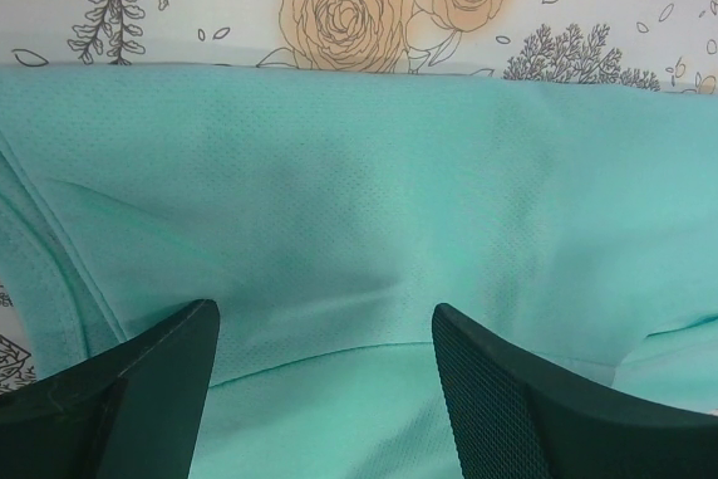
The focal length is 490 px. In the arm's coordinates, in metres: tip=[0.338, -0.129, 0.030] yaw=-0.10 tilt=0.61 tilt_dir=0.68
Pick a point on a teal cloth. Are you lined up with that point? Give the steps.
Teal cloth: pixel (328, 204)
Going straight down, the gripper lands at: (307, 296)
Gap right in the picture ≈ 0.007 m
Gap up in the picture ≈ 0.031 m
Picture right, in the arm's axes = (cos(yaw), sin(yaw)) = (cos(-0.10), sin(-0.10)) = (0.995, -0.100)
Picture up, in the arm's axes = (-sin(yaw), cos(yaw)) = (0.100, 0.995)
Move = gap right * picture right + gap up * picture up = 0.007 * (0.995, -0.100) + 0.031 * (0.100, 0.995) = (0.010, 0.030) m
Target = tip + move = (0.338, -0.129) + (0.010, 0.030) = (0.348, -0.099) m
Length of the move = sqrt(0.010^2 + 0.030^2) = 0.032 m
Lined up (within 0.02 m)? 0.032 >= 0.02, so no
